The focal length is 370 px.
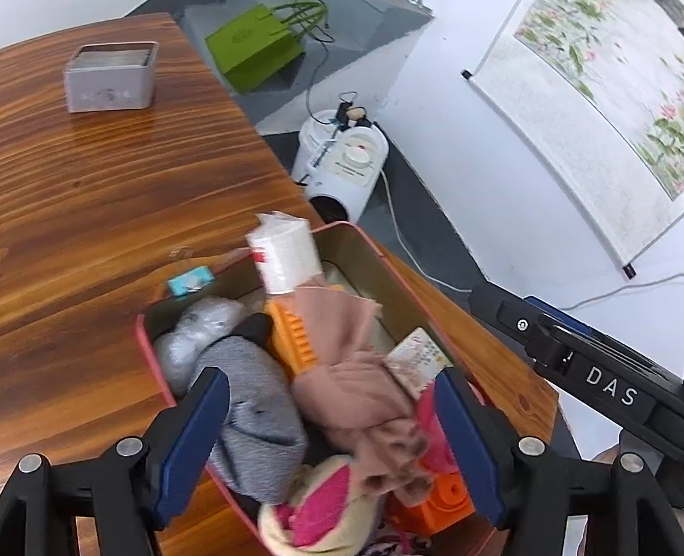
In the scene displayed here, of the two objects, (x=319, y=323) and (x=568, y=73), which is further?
(x=568, y=73)

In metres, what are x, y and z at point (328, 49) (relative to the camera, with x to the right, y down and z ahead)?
(-0.040, -0.739, 1.032)

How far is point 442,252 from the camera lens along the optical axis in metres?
1.320

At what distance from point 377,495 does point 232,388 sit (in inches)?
3.42

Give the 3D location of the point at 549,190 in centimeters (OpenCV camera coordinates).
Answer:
(59.2, -24.7, 91.4)

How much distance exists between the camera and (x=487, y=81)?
0.966 m

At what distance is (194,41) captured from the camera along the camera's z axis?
1.225 meters

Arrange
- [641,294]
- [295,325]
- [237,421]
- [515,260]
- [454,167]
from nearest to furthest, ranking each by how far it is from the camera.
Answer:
[237,421] → [295,325] → [641,294] → [515,260] → [454,167]

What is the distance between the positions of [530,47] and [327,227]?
988mm

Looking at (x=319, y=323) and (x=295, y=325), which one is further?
(x=295, y=325)

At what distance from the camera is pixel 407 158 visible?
4.476ft

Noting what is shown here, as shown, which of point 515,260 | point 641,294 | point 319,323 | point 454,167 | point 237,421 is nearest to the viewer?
point 237,421

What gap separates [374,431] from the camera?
177 millimetres

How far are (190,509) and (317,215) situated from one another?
0.278 meters

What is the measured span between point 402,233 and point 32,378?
1.392 m

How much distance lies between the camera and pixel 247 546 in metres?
0.188

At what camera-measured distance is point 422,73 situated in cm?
117.2

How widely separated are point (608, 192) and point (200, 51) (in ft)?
4.711

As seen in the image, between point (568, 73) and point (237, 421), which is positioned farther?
point (568, 73)

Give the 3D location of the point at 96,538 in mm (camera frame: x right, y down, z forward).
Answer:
(-155, 168, 152)

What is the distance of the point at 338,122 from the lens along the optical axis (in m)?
1.139

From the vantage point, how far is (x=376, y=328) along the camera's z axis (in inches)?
12.07

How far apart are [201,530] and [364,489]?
12.3 cm
